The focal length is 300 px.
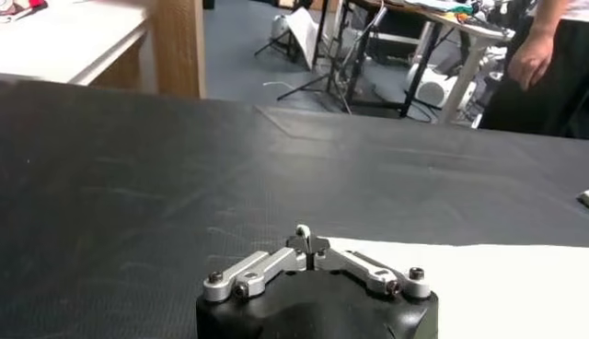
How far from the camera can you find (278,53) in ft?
10.604

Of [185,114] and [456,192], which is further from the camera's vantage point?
[185,114]

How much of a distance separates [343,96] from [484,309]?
7.183 ft

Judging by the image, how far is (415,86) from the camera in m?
2.279

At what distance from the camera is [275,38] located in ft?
11.088

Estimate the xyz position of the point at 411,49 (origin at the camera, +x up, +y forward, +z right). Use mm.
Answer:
(1474, 3659, 1418)

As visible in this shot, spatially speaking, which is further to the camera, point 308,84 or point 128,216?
point 308,84

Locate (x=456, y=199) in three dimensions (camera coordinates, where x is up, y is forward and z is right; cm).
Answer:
(-2.8, 30.0, 16.1)

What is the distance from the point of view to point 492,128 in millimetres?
1039

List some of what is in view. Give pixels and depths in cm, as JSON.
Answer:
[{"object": "cloth", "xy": [479, 286], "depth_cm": 21.6}]

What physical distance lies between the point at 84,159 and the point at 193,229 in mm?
125

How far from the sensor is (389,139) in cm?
37.2

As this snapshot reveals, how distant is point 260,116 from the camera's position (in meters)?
0.363

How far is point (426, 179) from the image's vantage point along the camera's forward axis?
319mm

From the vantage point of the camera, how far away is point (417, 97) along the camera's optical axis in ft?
8.616

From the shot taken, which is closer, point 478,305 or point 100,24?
point 478,305

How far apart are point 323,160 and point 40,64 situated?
39.9 centimetres

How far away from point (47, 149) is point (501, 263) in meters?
0.388
